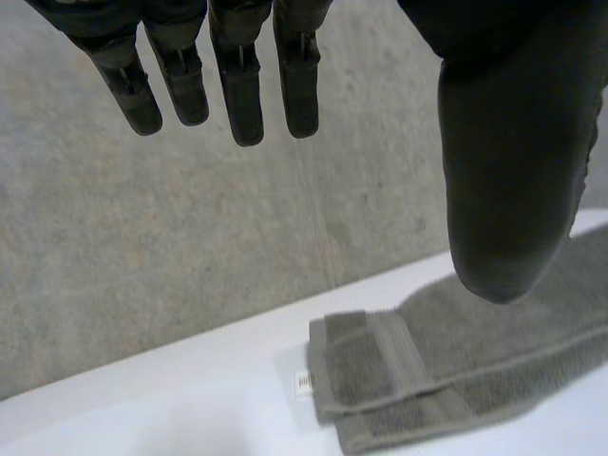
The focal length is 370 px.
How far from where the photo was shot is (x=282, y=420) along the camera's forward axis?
1.117 ft

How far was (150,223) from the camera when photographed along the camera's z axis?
1.901 ft

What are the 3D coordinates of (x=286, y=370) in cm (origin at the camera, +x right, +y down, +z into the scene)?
(-2.1, 16.2, 43.0)

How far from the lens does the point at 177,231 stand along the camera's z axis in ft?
1.949

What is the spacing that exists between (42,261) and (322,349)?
1.408ft

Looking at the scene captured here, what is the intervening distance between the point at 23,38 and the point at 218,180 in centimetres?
32.3

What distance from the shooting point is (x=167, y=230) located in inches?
23.18

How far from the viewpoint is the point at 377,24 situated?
69.0 cm

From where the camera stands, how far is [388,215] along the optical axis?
0.725m

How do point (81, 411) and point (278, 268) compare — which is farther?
point (278, 268)

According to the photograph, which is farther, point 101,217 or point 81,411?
point 101,217

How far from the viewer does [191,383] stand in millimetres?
449

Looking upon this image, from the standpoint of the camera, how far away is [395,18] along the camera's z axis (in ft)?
2.306

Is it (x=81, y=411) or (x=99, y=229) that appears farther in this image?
(x=99, y=229)

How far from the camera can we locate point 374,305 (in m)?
0.577

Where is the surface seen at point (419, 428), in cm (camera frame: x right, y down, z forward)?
(8.6, 14.8, 27.7)

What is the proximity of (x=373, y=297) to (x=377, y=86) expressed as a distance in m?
0.391

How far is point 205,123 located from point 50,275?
1.060 ft

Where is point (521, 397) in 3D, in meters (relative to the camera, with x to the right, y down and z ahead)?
(0.165, 0.128, 0.283)

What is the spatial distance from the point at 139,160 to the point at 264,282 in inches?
11.10

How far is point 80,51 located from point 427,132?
61.2 cm
